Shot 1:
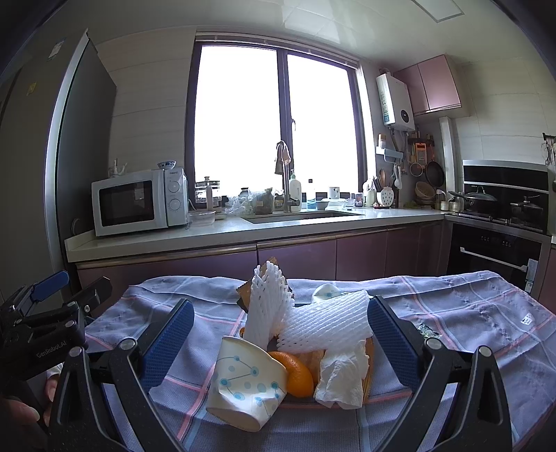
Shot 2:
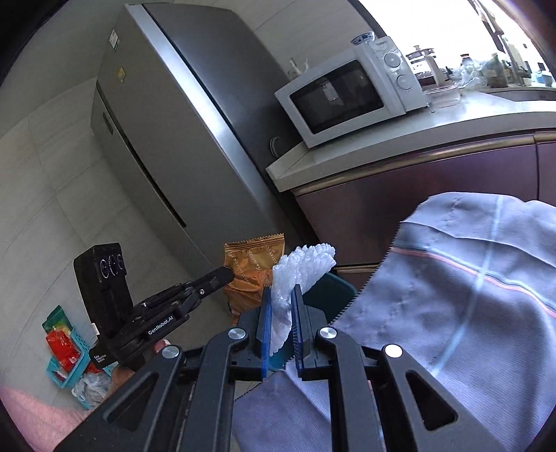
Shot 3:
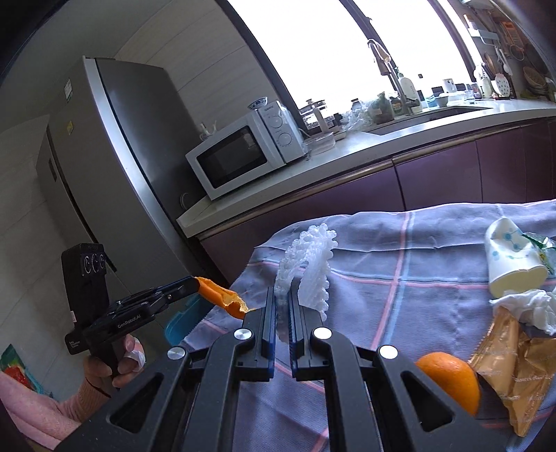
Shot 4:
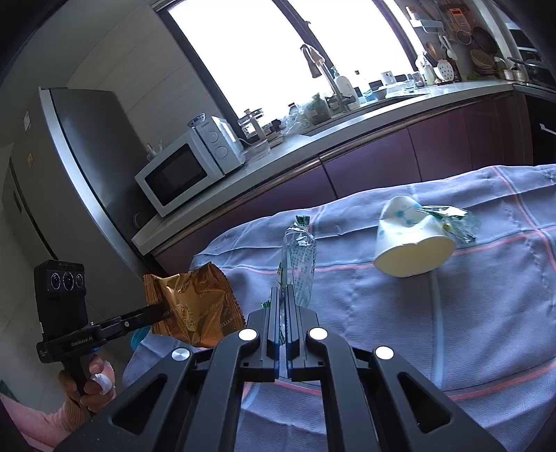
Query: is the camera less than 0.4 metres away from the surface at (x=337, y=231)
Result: yep
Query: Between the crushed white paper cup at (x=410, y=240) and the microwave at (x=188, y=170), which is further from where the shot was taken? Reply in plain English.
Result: It's the microwave.
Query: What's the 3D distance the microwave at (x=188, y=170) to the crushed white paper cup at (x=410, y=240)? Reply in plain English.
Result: Close to 0.834 metres.
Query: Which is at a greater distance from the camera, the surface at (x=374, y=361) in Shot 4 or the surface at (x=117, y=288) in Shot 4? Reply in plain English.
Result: The surface at (x=117, y=288) in Shot 4 lies farther out.
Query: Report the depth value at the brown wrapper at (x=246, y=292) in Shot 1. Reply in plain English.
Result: Close to 0.247 metres.
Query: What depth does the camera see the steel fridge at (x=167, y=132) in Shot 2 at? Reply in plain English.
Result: 0.567 metres.
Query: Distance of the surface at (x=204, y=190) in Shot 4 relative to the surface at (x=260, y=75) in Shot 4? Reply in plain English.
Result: Roughly 0.797 metres in a straight line.
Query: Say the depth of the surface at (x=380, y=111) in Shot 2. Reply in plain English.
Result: I'd estimate 0.489 metres.
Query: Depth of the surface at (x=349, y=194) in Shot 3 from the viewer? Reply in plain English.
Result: About 0.586 metres.
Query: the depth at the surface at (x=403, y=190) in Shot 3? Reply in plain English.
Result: 0.545 metres.
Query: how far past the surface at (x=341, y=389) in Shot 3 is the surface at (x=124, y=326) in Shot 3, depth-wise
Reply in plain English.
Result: That's about 0.096 metres.
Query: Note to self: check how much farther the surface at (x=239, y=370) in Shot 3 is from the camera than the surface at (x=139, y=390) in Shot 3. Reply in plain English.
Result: About 0.021 metres further away.
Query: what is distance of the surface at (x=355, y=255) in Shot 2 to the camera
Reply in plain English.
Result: Roughly 0.668 metres from the viewpoint.
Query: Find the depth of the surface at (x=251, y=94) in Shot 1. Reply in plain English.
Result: Close to 1.259 metres.
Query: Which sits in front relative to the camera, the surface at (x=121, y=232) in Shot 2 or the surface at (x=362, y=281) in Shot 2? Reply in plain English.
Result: Closer: the surface at (x=362, y=281) in Shot 2
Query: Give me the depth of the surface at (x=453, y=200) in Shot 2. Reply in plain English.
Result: The camera is 0.234 metres from the surface at (x=453, y=200) in Shot 2.
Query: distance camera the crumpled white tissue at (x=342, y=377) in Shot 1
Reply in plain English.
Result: 0.161 metres, roughly.
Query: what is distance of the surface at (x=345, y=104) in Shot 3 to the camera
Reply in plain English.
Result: 0.939 metres, roughly.
